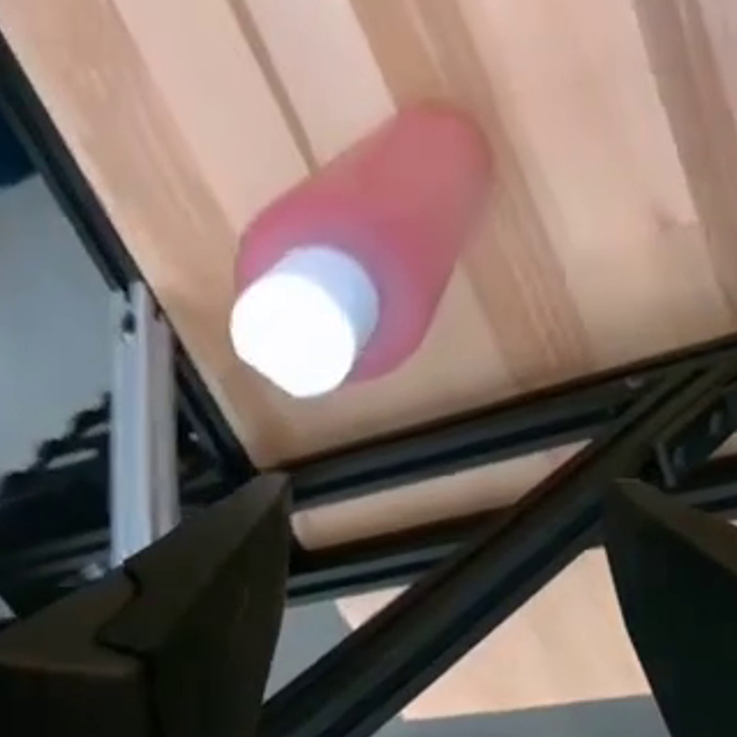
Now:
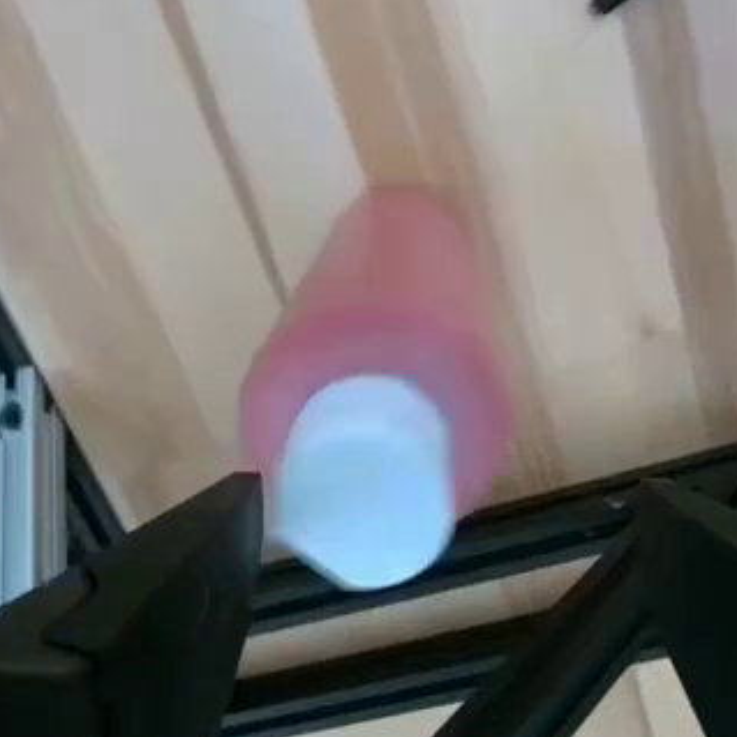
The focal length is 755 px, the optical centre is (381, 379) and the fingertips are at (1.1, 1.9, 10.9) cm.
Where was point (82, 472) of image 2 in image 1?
[187, 368]
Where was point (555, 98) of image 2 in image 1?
[554, 7]
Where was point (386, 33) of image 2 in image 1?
out of view
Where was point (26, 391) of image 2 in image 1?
[138, 302]
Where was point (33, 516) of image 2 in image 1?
[145, 400]
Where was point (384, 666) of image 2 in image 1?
[418, 539]
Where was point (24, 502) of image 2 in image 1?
[140, 393]
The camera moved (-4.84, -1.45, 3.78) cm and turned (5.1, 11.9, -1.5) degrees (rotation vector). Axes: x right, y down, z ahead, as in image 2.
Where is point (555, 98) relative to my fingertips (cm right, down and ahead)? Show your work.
Same point in image 1: (554, 7)
Lens distortion: small
Corrected for the turn = (554, 7) rotated by (-5.1, -11.9, 1.5) degrees = (399, 98)
Shift in x = 399 − 555 = -156 px
Pixels from centre = 399 − 381 = 18 px
Depth = (focal length × move right − pixels from centre × move ahead) ÷ shift = (755 × (-4.84) − 18 × 3.78) ÷ (-156) = (-3654.2 − 68.04) ÷ (-156) = -3722.24 ÷ (-156) = 23.9 cm
Right of the camera = (x − centre x) × depth ÷ focal length = (555 − 381) × 23.9 ÷ 755 = 5.5 cm
Down from the camera = (y − centre y) × depth ÷ focal length = (98 − 379) × 23.9 ÷ 755 = -8.9 cm
From the fingertips = (right, down, depth) − fingertips = (5.5, -8.9, 23.9) − (1.1, 1.9, 10.9) = (4.4, -10.8, 13.0) cm
Between the fingers? no
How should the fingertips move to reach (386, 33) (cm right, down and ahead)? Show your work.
Same point in image 1: out of view, so can't triangulate
Depth ≈ 23.9 cm
Right of the camera = (x − centre x) × depth ÷ focal length = (386 − 381) × 23.9 ÷ 755 = 0.2 cm
Down from the camera = (y − centre y) × depth ÷ focal length = (33 − 379) × 23.9 ÷ 755 = -11.0 cm
From the fingertips = (right, down, depth) − fingertips = (0.2, -11.0, 23.9) − (1.1, 1.9, 10.9) = (-0.9, -12.9, 13.0) cm
Between the fingers? no
